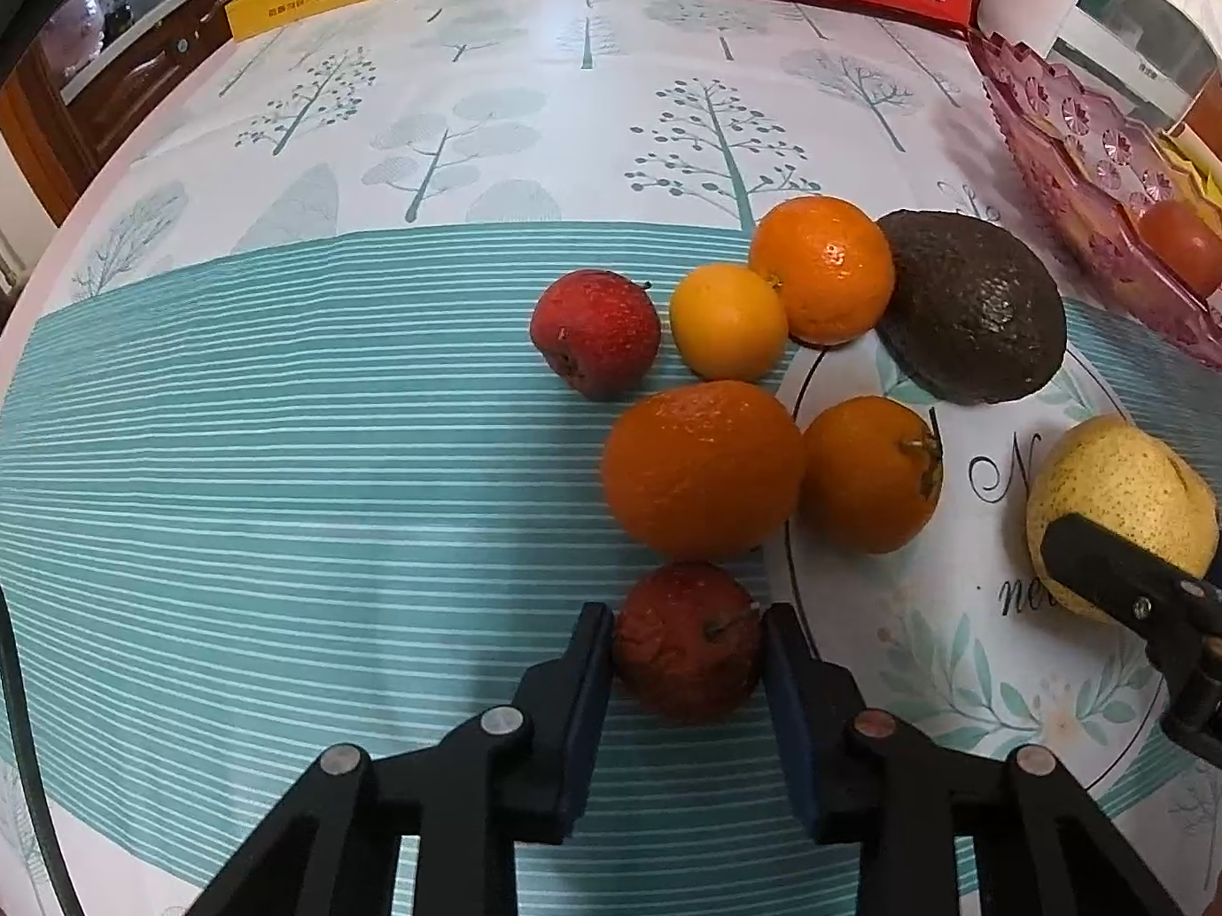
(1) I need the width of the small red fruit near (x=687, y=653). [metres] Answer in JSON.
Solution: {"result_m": 0.030}
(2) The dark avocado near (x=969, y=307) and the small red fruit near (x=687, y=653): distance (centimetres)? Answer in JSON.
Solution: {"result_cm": 11.7}
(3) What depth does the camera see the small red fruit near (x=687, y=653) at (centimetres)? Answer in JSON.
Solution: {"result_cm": 10.3}
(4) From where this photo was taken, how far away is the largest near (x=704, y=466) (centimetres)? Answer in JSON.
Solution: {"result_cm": 10.6}
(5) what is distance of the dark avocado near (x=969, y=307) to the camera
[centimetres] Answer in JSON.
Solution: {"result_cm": 13.1}
